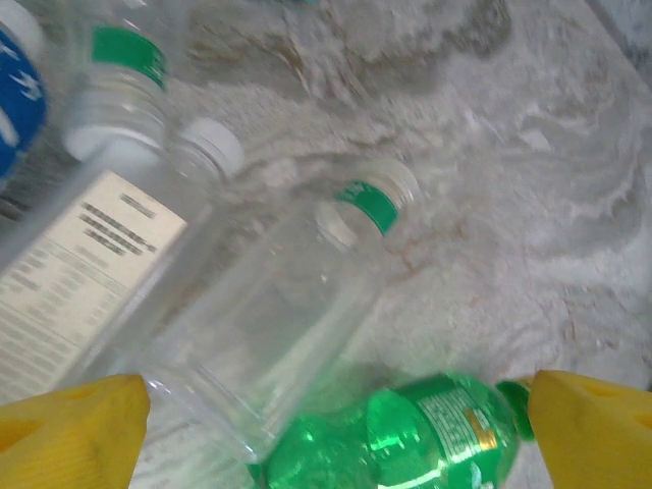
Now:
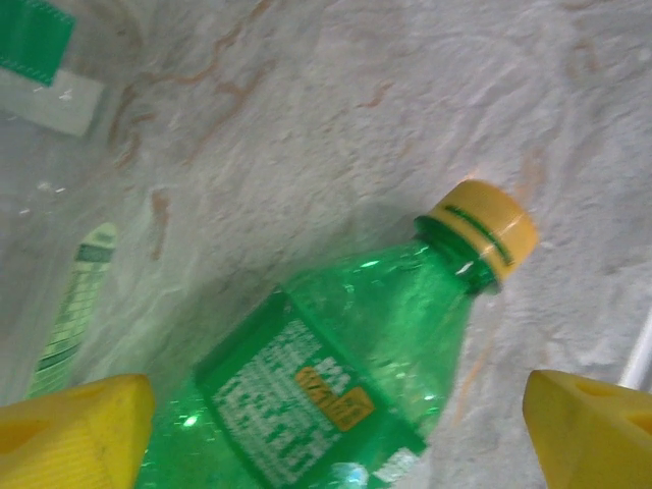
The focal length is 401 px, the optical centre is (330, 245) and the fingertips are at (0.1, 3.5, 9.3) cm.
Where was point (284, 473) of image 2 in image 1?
[452, 453]
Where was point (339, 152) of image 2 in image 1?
[448, 322]
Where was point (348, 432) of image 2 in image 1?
[483, 451]
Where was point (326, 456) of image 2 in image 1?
[471, 457]
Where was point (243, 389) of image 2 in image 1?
[436, 405]
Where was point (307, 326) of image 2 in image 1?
[467, 394]
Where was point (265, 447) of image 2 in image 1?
[446, 436]
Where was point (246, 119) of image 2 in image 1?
[410, 284]
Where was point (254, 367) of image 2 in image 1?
[440, 398]
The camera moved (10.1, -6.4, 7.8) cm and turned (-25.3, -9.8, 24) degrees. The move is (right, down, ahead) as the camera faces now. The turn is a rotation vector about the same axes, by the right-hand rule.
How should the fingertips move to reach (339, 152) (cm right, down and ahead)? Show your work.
In image 1: (448, 322)
Lens distortion: small
With the camera's turn undone = (448, 322) rotated by (25.3, 9.8, -24) degrees = (518, 68)
Shift in x = 518 − 339 = 179 px
Pixels from centre = 518 − 330 = 188 px
Depth = (focal length × move right − pixels from centre × move ahead) / shift = (401 × 10.1 − 188 × 7.8) / 179 = (4050.1 − 1466.4) / 179 = 2583.7 / 179 = 14.4 cm
Right of the camera = (x − centre x) × depth / focal length = (339 − 330) × 14.4 / 401 = 0.3 cm
Down from the camera = (y − centre y) × depth / focal length = (152 − 245) × 14.4 / 401 = -3.3 cm
From the fingertips = (right, down, depth) − fingertips = (0.3, -3.3, 14.4) − (0.1, 3.5, 9.3) = (0.2, -6.8, 5.1) cm
Between the fingers? no
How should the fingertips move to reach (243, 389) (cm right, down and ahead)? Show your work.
In image 1: (436, 405)
Lens distortion: small
With the camera's turn undone = (436, 405) rotated by (25.3, 9.8, -24) degrees = (527, 157)
Shift in x = 527 − 243 = 284 px
Pixels from centre = 527 − 330 = 197 px
Depth = (focal length × move right − pixels from centre × move ahead) / shift = (401 × 10.1 − 197 × 7.8) / 284 = (4050.1 − 1536.6) / 284 = 2513.5 / 284 = 8.9 cm
Right of the camera = (x − centre x) × depth / focal length = (243 − 330) × 8.9 / 401 = -1.9 cm
Down from the camera = (y − centre y) × depth / focal length = (389 − 245) × 8.9 / 401 = 3.2 cm
From the fingertips = (right, down, depth) − fingertips = (-1.9, 3.2, 8.9) − (0.1, 3.5, 9.3) = (-2.0, -0.3, -0.4) cm
Between the fingers? maybe
